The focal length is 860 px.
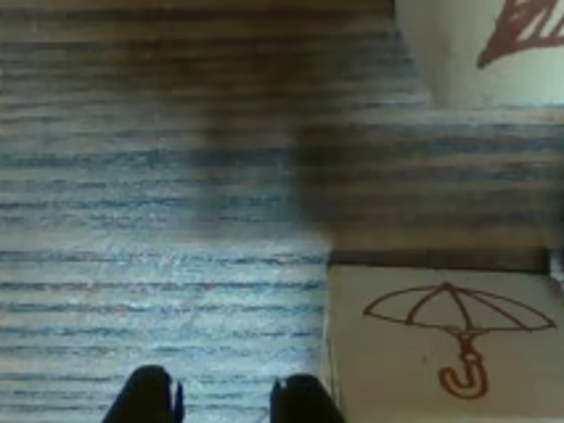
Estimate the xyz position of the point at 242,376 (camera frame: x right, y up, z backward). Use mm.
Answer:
(-6, -23, -126)

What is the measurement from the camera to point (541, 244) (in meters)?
0.116

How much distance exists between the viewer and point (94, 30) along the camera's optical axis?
0.102 m

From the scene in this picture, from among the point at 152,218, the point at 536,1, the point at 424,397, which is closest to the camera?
the point at 536,1

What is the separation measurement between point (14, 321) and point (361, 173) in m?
0.053

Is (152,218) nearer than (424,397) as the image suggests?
No

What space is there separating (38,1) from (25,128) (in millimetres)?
17

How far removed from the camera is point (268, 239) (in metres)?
0.116

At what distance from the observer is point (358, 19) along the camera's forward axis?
0.333 ft

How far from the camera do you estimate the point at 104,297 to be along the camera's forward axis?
120 mm

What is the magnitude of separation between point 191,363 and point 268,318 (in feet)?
0.044

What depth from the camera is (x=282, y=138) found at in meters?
0.109

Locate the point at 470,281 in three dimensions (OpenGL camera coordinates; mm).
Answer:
(24, -9, -115)

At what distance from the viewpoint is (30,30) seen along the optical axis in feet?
0.335

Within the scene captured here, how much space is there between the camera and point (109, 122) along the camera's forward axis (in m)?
0.108

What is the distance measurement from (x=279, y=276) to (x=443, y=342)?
0.084 feet

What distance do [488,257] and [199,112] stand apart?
0.043 metres

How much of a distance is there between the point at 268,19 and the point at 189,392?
0.057 metres

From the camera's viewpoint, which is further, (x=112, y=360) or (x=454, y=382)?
(x=112, y=360)

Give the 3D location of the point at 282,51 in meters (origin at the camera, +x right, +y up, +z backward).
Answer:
(0.000, 0.020, -0.103)

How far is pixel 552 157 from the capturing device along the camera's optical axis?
11.0cm

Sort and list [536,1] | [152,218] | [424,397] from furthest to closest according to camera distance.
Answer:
[152,218]
[424,397]
[536,1]

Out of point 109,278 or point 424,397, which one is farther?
point 109,278
